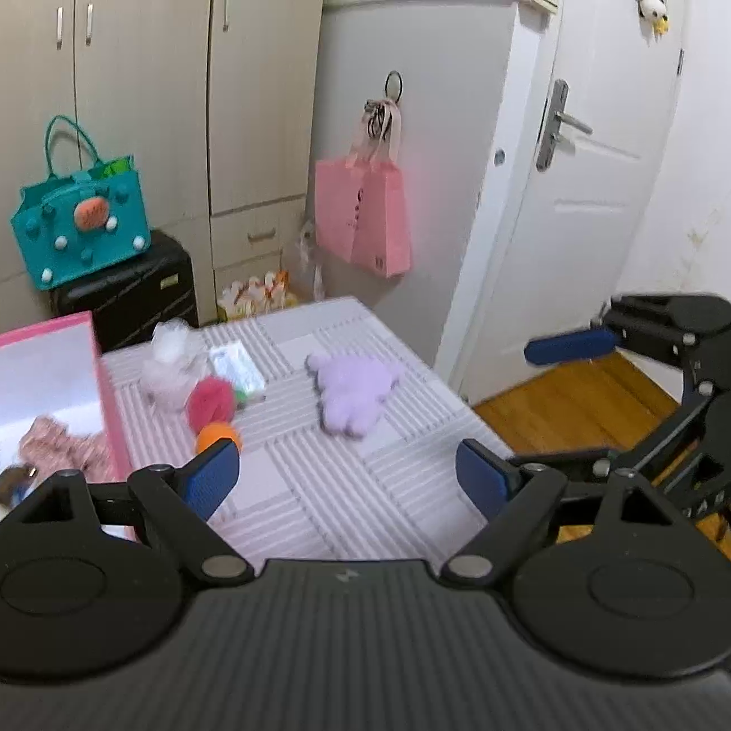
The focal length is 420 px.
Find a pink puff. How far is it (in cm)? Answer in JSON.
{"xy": [213, 402], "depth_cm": 36.2}
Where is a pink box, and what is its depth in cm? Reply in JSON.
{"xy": [50, 374], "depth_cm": 34.0}
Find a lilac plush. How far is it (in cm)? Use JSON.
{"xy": [353, 384], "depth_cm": 41.9}
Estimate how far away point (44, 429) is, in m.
0.29
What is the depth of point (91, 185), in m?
0.70
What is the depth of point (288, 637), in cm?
4.3
